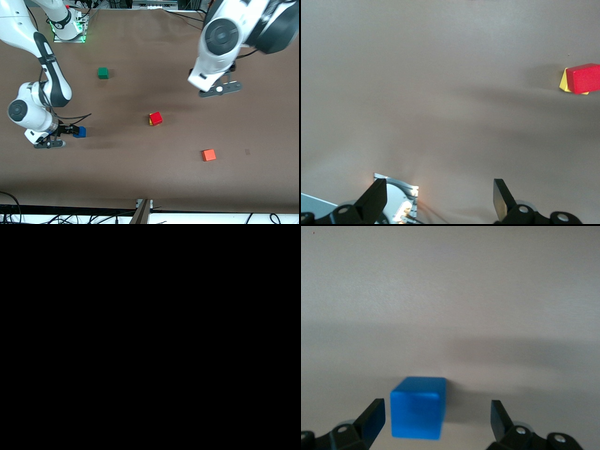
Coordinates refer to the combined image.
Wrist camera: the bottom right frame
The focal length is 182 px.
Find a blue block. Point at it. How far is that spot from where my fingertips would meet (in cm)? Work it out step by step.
Where the fingertips would meet: at (439, 404), depth ~ 16.4 cm
Blue block: at (417, 412), depth ~ 17.2 cm
Ahead = object depth - fingertip depth = 17.2 - 16.4 = 0.8 cm
Right of the fingertips ~ -2.1 cm
Down from the fingertips ~ 1.1 cm
Total distance = sqrt(ahead**2 + right**2 + down**2) = sqrt(0.8**2 + (-2.1)**2 + 1.1**2) = 2.5 cm
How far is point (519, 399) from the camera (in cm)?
21.2
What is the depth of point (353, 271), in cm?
21.2
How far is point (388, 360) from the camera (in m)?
0.220
